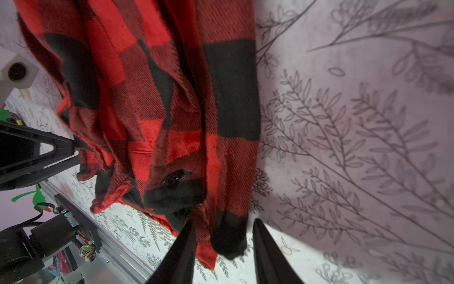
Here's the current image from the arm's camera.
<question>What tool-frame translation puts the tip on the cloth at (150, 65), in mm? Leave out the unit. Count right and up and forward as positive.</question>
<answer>[-36, +82, +27]</answer>
